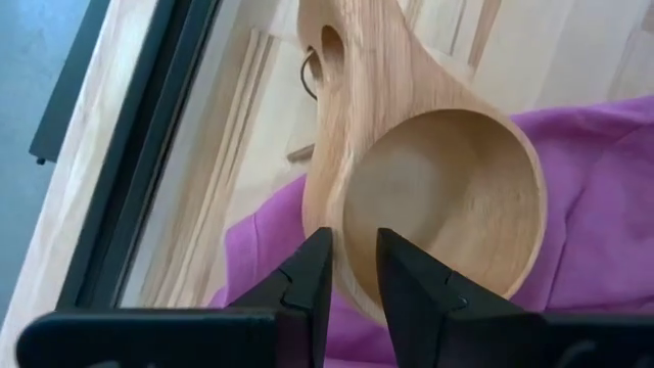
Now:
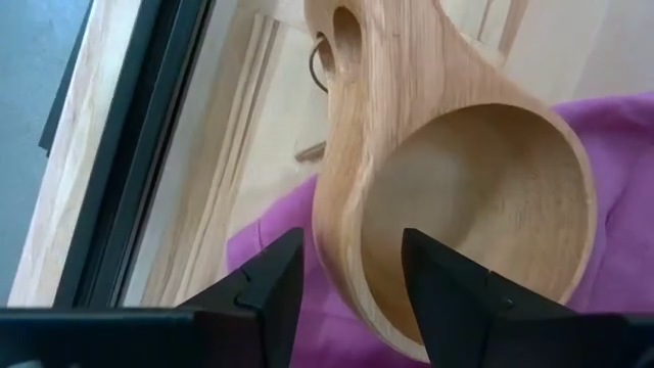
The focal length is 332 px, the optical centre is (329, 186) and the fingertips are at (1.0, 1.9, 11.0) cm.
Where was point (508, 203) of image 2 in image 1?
[475, 198]
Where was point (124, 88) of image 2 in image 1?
[134, 92]
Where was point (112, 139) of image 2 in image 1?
[122, 137]
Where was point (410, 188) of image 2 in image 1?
[390, 185]
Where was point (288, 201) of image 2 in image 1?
[280, 197]
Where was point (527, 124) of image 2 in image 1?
[486, 128]
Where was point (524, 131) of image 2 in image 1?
[484, 134]
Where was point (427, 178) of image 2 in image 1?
[405, 176]
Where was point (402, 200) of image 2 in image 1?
[383, 196]
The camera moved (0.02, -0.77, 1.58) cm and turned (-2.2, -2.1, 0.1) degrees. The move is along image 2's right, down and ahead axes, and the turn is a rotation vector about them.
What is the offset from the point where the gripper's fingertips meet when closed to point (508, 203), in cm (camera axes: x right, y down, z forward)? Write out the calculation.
Same point in image 1: (475, 198)
Lens distortion: small
Without the rotation = (475, 198) rotated by (2.2, 2.1, -0.1) degrees = (490, 185)
Disparity in x = 490 - 508 = -18 px
Pixels from centre = 490 - 329 = 161 px
Depth = (focal length * move right - pixels from centre * move ahead) / disparity = (332 * 0.02 - 161 * 1.58) / (-18) = (6.64 - 254.38) / (-18) = -247.74 / (-18) = 13.8 cm
Right of the camera = (x - centre x) * depth / focal length = (508 - 329) * 13.8 / 332 = 7.4 cm
Down from the camera = (y - centre y) * depth / focal length = (203 - 186) * 13.8 / 332 = 0.7 cm
Offset = (right, down, depth) - fingertips = (7.4, 0.7, 13.8) - (1.0, 1.9, 11.0) = (6.4, -1.2, 2.8) cm
Would closing now pinch that exact spot? no
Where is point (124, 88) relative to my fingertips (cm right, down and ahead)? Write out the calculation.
Same point in image 1: (134, 92)
Lens distortion: small
Without the rotation = (134, 92) rotated by (2.2, 2.1, -0.1) degrees = (148, 80)
Disparity in x = 148 - 124 = 24 px
Pixels from centre = 148 - 329 = -181 px
Depth = (focal length * move right - pixels from centre * move ahead) / disparity = (332 * 0.02 - (-181) * 1.58) / 24 = (6.64 - (-285.98)) / 24 = 292.62 / 24 = 12.2 cm
Right of the camera = (x - centre x) * depth / focal length = (124 - 329) * 12.2 / 332 = -7.5 cm
Down from the camera = (y - centre y) * depth / focal length = (88 - 186) * 12.2 / 332 = -3.6 cm
Offset = (right, down, depth) - fingertips = (-7.5, -3.6, 12.2) - (1.0, 1.9, 11.0) = (-8.5, -5.5, 1.2) cm
Would closing now pinch that exact spot? no
